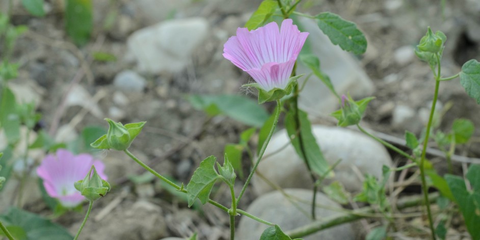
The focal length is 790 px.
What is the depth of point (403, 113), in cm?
51.0
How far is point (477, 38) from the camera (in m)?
0.559
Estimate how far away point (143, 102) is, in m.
0.554
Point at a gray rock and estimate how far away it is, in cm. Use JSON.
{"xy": [332, 151], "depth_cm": 46.2}
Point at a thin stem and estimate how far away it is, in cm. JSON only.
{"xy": [262, 150], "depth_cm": 29.5}
